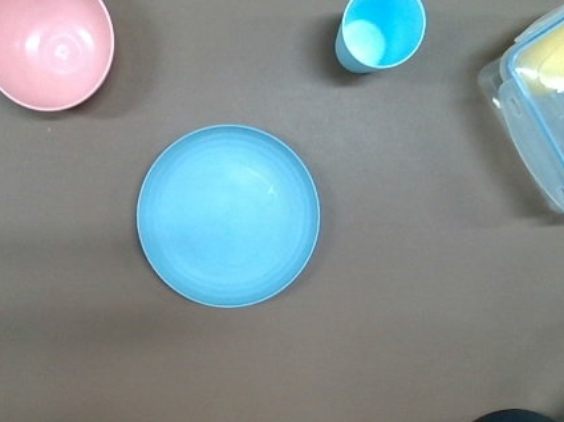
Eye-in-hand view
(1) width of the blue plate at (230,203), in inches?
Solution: Roughly 8.0 inches.
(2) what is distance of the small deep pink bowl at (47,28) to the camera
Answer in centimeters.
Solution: Roughly 54.2 centimeters.
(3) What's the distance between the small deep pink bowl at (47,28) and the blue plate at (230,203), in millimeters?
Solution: Roughly 270 millimeters.
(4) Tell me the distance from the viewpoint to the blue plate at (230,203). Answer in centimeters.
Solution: Roughly 57.8 centimeters.
